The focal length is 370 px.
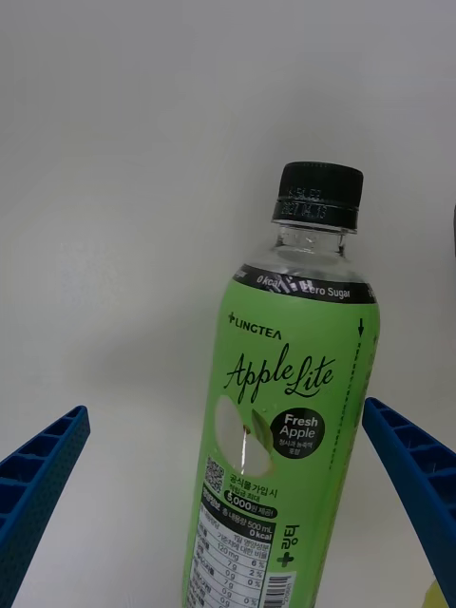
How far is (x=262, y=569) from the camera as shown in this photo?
139 millimetres

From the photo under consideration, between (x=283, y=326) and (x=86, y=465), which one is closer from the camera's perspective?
(x=283, y=326)

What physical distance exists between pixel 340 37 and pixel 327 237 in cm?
9.5

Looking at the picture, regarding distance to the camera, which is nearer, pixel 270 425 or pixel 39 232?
pixel 270 425

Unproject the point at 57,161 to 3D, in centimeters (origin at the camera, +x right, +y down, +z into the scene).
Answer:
(-7.0, -5.9, 15.3)

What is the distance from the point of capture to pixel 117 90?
15.0cm

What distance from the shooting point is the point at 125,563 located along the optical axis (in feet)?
0.672

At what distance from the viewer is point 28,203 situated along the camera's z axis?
0.155m

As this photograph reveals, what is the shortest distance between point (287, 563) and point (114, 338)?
0.117 metres

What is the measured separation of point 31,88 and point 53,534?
0.212 meters

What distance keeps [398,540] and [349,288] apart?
0.198m

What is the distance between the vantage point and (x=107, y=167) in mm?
157

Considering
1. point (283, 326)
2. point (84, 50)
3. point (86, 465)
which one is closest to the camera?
point (283, 326)

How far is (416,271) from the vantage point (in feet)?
0.623

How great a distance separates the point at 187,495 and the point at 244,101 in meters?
0.197

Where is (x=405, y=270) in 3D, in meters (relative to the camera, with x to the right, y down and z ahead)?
(0.091, -0.018, 0.189)

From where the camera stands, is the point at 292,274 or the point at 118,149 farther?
the point at 118,149

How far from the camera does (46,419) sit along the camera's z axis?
0.178 metres

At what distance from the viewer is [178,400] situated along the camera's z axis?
0.611 feet

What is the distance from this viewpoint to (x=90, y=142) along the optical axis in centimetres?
15.3

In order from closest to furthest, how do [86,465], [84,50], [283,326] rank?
[283,326] < [84,50] < [86,465]

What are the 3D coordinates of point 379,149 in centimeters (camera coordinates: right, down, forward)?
(7.1, -7.2, 17.2)

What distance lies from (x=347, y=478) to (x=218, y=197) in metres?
0.173
